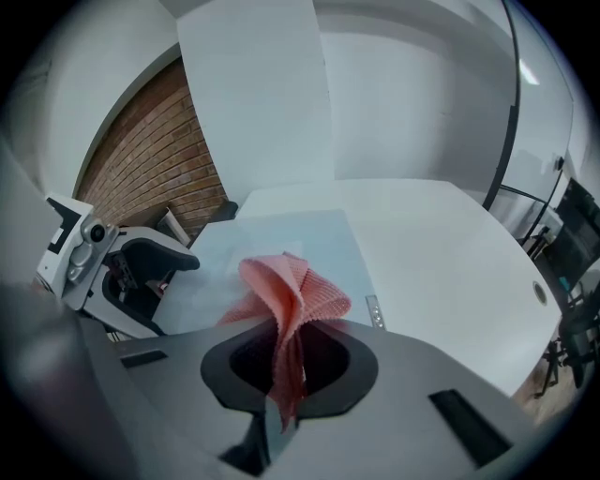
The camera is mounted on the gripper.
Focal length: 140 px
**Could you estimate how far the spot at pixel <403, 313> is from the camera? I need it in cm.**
14 cm from the camera.

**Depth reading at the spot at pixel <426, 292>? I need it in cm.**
Around 15 cm.

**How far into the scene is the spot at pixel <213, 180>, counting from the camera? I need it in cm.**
65 cm from the camera.

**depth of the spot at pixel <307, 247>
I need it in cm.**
Maybe 17 cm.

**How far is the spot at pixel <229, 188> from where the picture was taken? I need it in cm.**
Around 49 cm.

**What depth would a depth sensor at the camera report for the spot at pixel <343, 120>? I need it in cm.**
45 cm, roughly.

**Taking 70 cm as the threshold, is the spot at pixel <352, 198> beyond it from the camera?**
No.

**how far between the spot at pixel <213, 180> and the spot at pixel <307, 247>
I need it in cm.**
Roughly 75 cm in a straight line.

